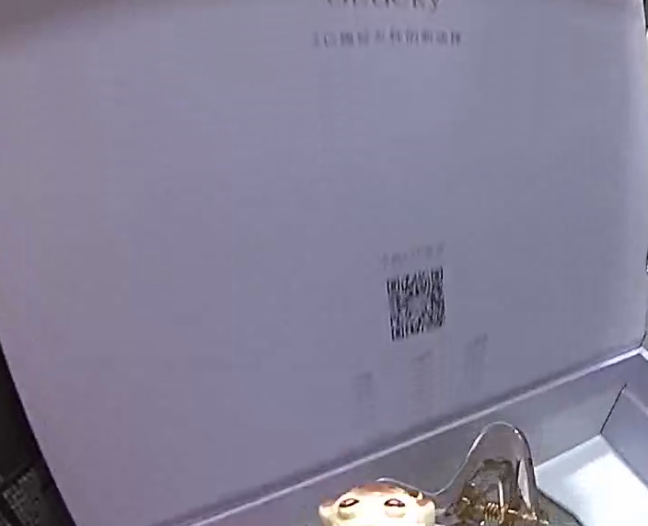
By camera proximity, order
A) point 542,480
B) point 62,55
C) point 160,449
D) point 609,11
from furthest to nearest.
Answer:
1. point 542,480
2. point 609,11
3. point 160,449
4. point 62,55

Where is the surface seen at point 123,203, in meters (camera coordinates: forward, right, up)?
(0.127, -0.047, 0.016)

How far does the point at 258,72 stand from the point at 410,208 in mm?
56

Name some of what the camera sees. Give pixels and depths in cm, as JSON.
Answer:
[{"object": "box lid", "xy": [286, 151], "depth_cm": 13.9}]

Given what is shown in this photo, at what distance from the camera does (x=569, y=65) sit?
0.17 meters

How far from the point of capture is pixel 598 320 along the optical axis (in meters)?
0.19

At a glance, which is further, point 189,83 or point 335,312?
point 335,312

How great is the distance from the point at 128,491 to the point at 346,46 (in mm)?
129

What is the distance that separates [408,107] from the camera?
5.87 inches

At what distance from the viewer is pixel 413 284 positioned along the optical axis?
160 millimetres

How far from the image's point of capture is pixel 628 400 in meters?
0.21

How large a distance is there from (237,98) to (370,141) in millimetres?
37

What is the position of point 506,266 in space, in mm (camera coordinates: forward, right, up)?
(171, 57, 0)

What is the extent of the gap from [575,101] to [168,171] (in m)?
0.13

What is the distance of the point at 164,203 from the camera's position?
0.429 feet

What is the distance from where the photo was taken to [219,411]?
0.14m

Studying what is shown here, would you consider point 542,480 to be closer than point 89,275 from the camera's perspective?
No

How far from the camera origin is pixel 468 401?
17.7 centimetres
